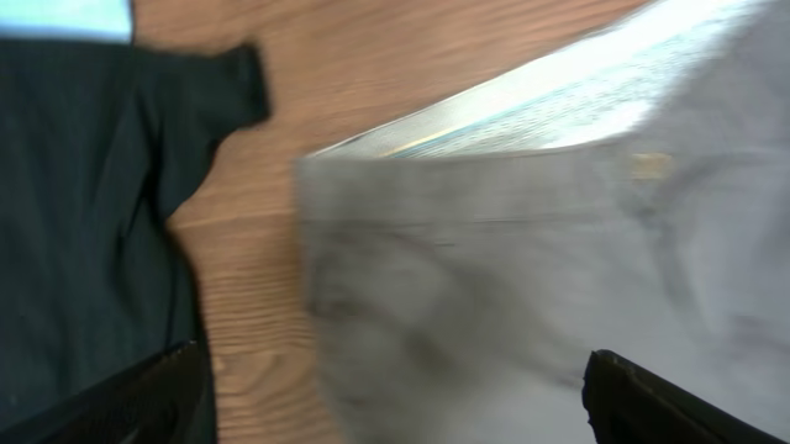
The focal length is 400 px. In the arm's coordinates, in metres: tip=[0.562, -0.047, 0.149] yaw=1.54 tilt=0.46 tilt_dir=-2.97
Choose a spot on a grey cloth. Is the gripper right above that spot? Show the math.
Grey cloth: pixel (503, 263)
Going straight down, the gripper lands at: (420, 276)
Offset right in the image ≈ 0.050 m
Offset up in the image ≈ 0.010 m
Image right, in the arm's axes = (cos(yaw), sin(yaw)) = (cos(1.54), sin(1.54)) = (0.031, 1.000)
Image up, in the arm's axes = (-sin(yaw), cos(yaw)) = (-1.000, 0.031)
Move = offset right × image right + offset up × image up = 0.050 × (0.031, 1.000) + 0.010 × (-1.000, 0.031) = (-0.008, 0.050) m
New position = tip + move = (0.562, -0.047) + (-0.008, 0.050) = (0.554, 0.003) m
Length of the move = √((-0.008)² + 0.050²) = 0.051 m
Lined up (within 0.02 m)? 0.051 ≥ 0.02, so no
